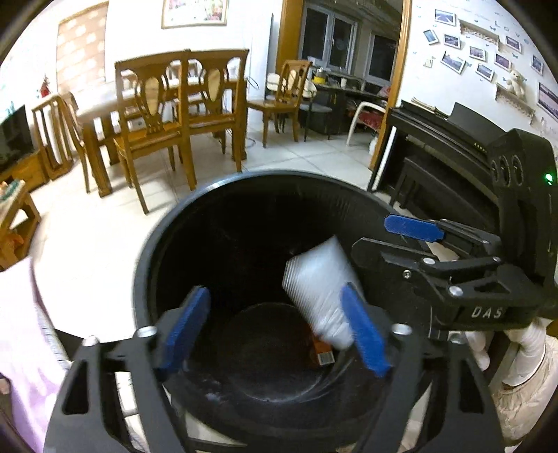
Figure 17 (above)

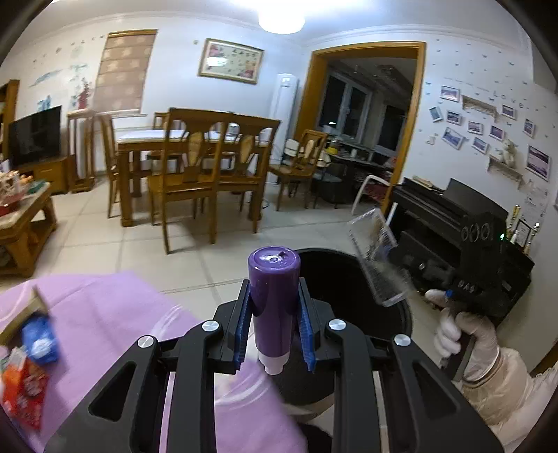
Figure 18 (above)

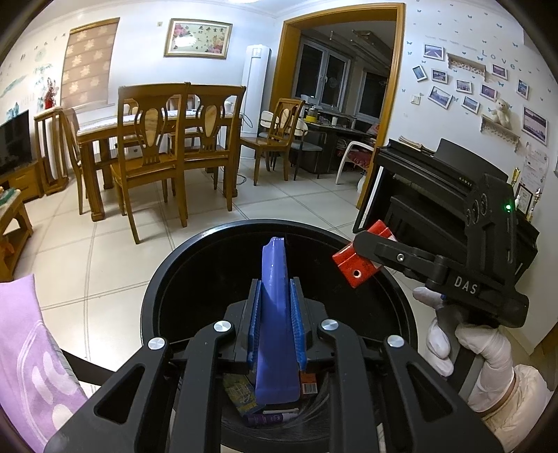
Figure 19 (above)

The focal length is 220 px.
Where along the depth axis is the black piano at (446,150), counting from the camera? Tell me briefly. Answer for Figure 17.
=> It's about 81.8 centimeters away.
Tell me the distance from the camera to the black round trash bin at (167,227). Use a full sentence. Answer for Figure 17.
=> The camera is 17.2 centimeters from the black round trash bin at (167,227).
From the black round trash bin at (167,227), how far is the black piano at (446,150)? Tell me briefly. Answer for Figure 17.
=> 128.5 centimeters
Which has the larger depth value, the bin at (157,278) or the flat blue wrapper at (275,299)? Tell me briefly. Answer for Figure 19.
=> The bin is further away.
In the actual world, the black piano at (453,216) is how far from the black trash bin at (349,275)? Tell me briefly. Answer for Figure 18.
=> ~114.9 centimeters
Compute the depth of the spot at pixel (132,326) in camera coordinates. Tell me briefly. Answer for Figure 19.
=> 77.1 centimeters from the camera.
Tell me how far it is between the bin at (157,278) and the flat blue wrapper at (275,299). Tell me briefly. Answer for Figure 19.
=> About 13.0 centimeters.
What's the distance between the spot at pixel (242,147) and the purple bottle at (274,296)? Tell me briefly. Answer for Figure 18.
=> Estimated: 156.3 centimeters.
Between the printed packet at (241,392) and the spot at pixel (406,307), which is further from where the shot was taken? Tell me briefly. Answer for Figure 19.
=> The printed packet at (241,392) is deeper.
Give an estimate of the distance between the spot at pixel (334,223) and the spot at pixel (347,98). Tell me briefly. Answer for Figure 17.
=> Just about 327.7 centimeters.
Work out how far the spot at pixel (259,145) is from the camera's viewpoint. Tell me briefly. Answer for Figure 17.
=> The depth is 216.9 centimeters.
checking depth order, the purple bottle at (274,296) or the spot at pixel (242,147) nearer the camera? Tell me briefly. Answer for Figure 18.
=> The purple bottle at (274,296) is nearer.
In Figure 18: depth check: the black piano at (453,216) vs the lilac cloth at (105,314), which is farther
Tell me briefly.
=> The black piano is more distant.
